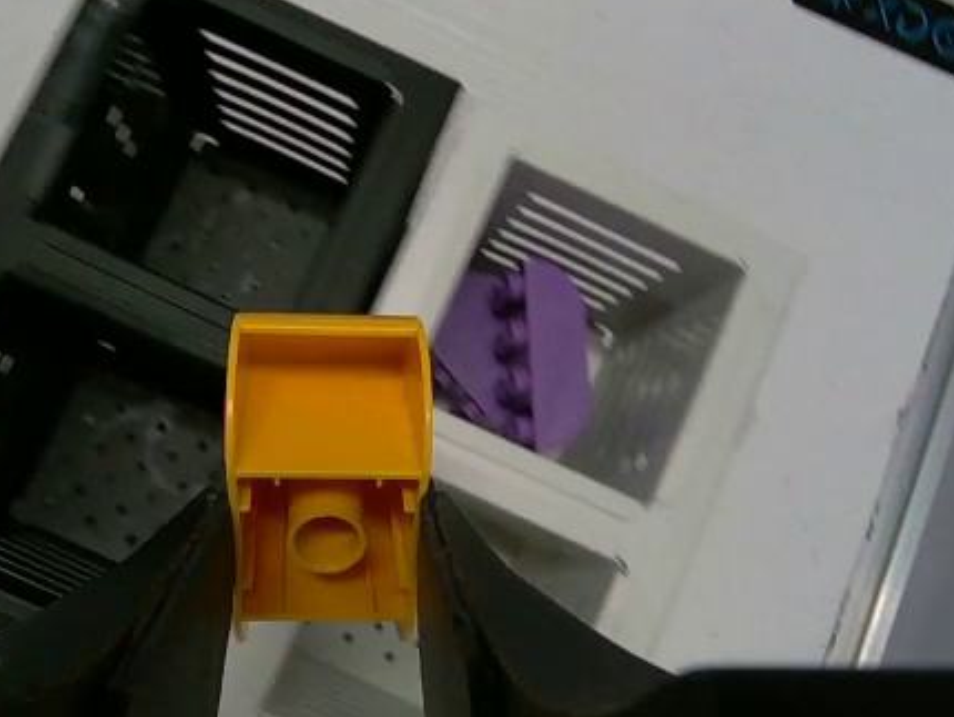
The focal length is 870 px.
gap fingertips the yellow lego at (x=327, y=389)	2.1 cm
